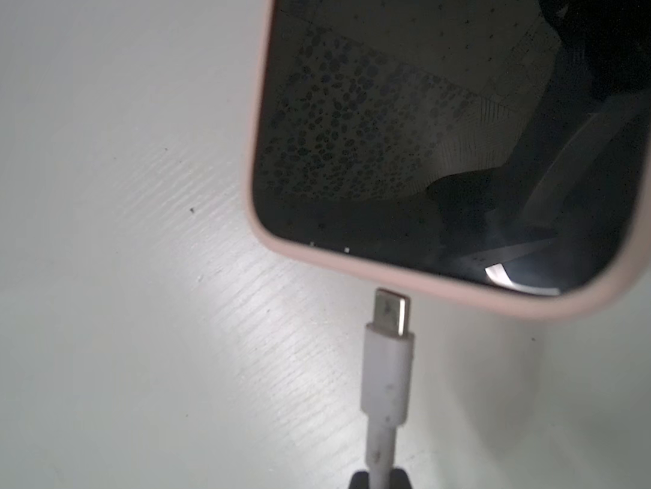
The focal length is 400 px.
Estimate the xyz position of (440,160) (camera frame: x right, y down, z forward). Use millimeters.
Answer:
(21, -14, 71)

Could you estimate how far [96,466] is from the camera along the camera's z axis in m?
0.179

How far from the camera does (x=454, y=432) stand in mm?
134

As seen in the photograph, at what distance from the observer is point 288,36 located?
0.093 metres

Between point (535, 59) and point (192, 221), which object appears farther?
point (192, 221)

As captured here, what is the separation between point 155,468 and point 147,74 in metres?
0.148

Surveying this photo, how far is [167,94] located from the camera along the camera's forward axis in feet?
0.563

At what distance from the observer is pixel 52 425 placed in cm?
18.6

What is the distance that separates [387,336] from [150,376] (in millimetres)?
127

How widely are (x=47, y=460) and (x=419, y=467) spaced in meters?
0.161

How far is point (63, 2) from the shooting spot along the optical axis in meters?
0.188

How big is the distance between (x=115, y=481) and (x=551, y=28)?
209 mm

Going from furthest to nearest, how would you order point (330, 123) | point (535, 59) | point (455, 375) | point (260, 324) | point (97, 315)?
1. point (97, 315)
2. point (260, 324)
3. point (455, 375)
4. point (330, 123)
5. point (535, 59)

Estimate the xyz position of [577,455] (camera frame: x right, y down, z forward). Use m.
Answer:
(0.084, 0.065, 0.121)

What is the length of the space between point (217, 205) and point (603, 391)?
0.494 feet

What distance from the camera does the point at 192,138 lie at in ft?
0.550

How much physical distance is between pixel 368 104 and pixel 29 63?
7.06 inches

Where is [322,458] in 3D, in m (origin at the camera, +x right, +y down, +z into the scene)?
(0.000, 0.075, 0.148)

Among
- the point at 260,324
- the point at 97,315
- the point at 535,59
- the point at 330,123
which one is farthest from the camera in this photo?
the point at 97,315

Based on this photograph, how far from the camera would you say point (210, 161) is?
0.165 meters

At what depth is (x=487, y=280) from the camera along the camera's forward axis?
6.2 centimetres

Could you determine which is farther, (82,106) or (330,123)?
(82,106)

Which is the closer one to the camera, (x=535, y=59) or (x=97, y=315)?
(x=535, y=59)
